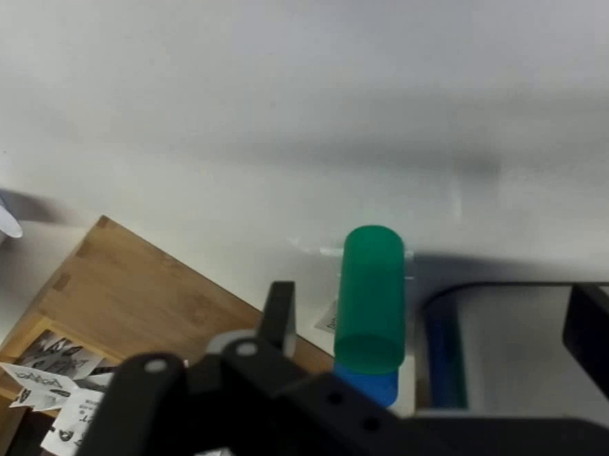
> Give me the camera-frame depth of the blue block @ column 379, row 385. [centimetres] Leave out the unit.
22
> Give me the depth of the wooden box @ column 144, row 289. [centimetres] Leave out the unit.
24
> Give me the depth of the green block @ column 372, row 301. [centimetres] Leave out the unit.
21
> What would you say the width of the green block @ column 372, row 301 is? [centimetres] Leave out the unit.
3
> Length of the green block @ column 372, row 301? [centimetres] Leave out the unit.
7
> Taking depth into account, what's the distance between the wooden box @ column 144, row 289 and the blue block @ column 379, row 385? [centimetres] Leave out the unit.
12
